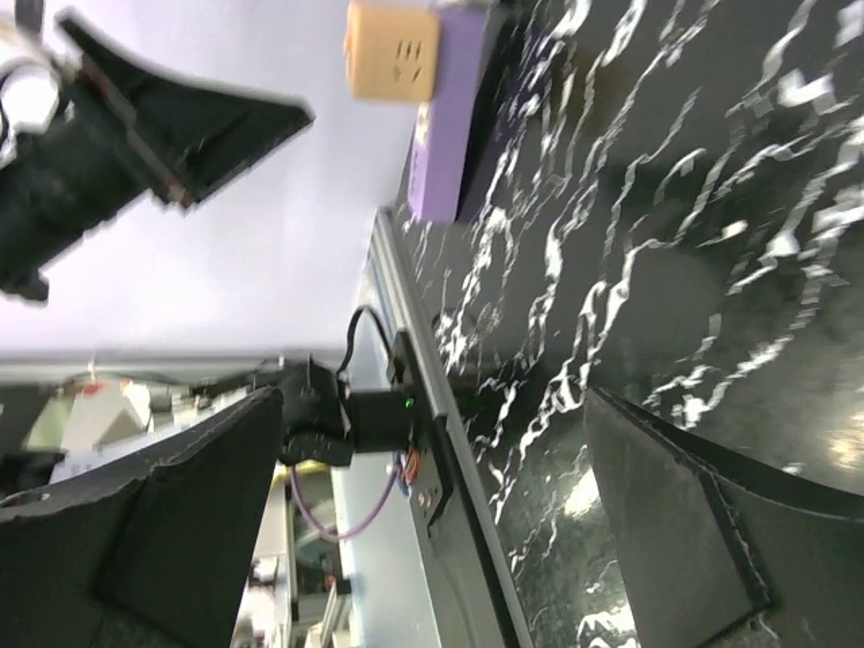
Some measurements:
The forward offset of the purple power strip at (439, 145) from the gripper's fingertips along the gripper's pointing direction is 28.7 centimeters.
